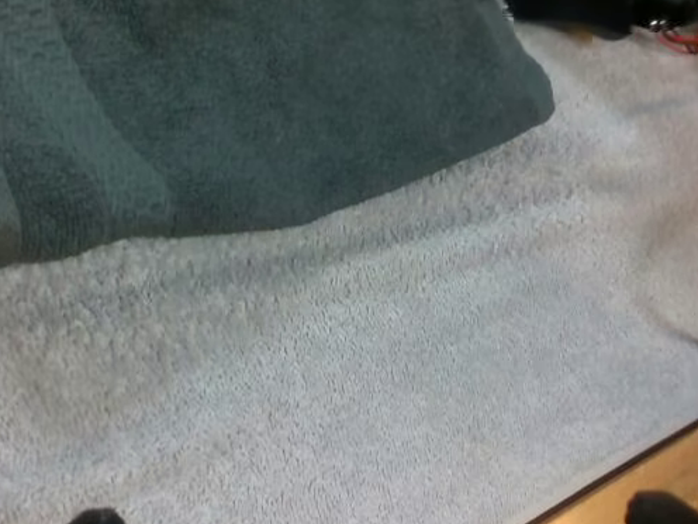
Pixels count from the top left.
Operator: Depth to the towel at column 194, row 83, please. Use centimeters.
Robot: 34.7
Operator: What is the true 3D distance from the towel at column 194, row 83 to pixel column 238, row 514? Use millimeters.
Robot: 172
